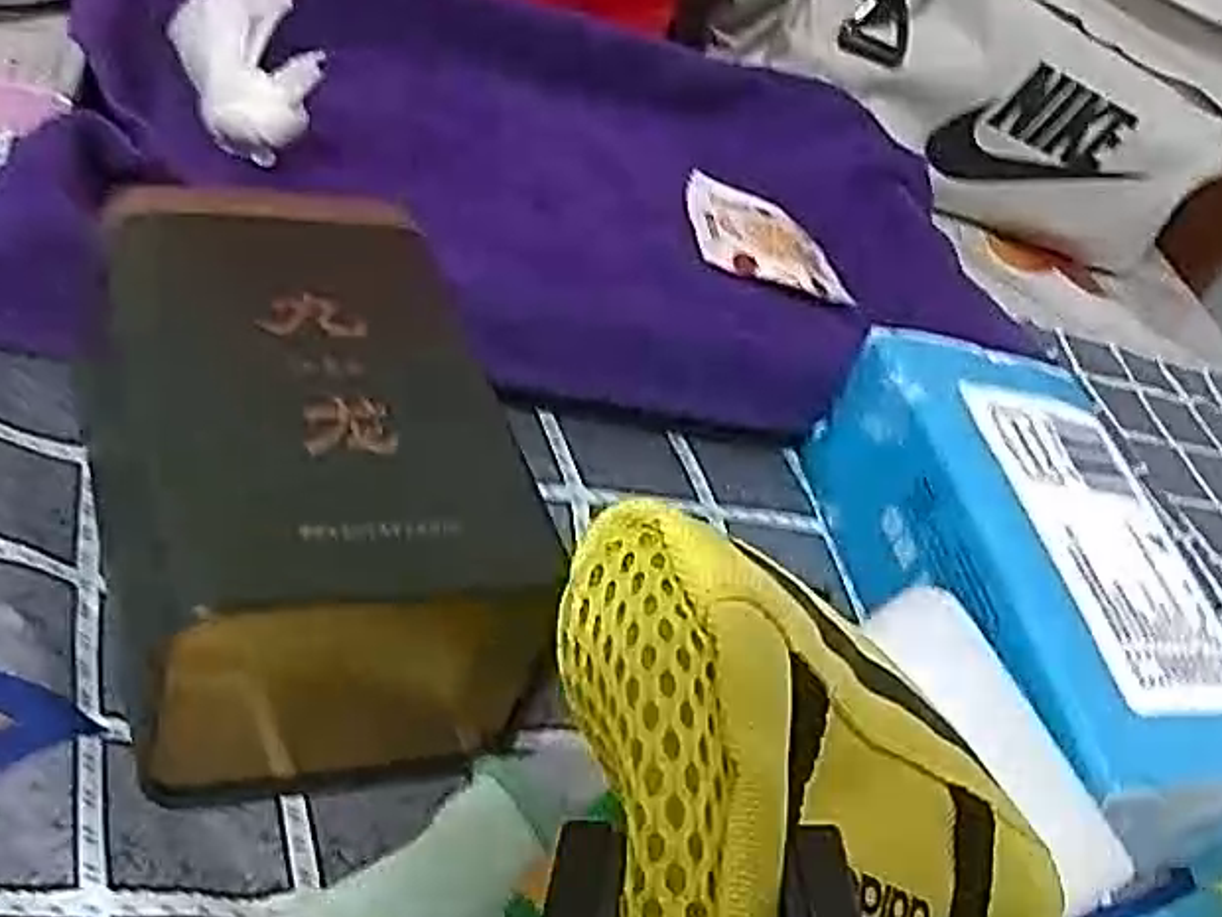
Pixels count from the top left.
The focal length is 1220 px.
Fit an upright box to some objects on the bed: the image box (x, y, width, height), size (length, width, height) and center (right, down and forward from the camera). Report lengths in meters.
dark green box: [79, 189, 487, 610]; [0.117, 0.076, 0.060]; [-0.071, 0.005, 0.247] m

